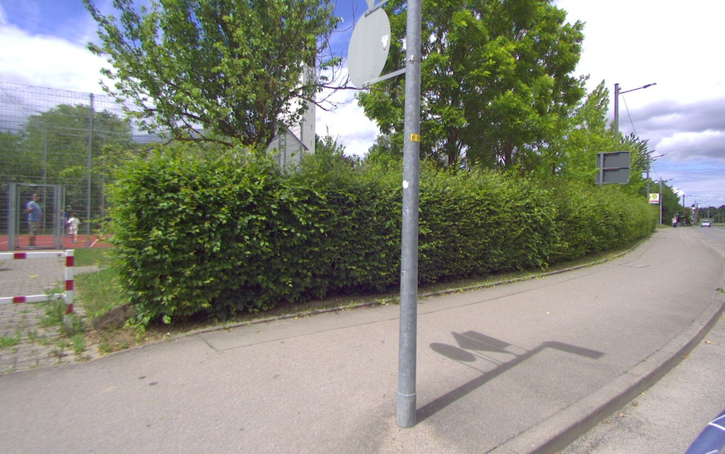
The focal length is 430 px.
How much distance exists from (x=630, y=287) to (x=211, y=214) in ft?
24.4

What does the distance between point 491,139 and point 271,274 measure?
24.8ft

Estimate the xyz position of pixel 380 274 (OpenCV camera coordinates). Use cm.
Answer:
(27, 69, 661)

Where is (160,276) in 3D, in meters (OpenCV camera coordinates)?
(-2.24, 0.52, 4.88)

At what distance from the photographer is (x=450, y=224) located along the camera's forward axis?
7.69 metres

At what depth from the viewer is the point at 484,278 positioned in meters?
8.28

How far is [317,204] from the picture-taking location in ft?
19.2

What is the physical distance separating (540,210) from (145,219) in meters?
8.12

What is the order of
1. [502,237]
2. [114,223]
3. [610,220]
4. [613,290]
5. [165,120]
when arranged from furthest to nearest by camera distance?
[610,220]
[502,237]
[613,290]
[165,120]
[114,223]

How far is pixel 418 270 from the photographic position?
7.20 metres

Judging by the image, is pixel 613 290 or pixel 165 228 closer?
pixel 165 228

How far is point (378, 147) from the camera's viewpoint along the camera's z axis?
455 inches

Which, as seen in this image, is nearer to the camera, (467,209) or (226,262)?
(226,262)

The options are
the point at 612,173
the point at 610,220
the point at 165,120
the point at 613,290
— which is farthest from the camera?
the point at 612,173

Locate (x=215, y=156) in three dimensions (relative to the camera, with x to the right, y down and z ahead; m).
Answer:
(-1.87, -0.87, 5.53)

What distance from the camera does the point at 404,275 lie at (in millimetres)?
6977

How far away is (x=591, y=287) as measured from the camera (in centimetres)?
787

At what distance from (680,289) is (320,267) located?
685cm

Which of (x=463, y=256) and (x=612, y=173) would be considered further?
(x=612, y=173)

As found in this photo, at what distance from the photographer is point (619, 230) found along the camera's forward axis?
15681 mm

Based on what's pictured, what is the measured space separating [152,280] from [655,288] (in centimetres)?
850

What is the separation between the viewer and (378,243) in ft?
21.4

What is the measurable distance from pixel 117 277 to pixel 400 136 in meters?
7.50
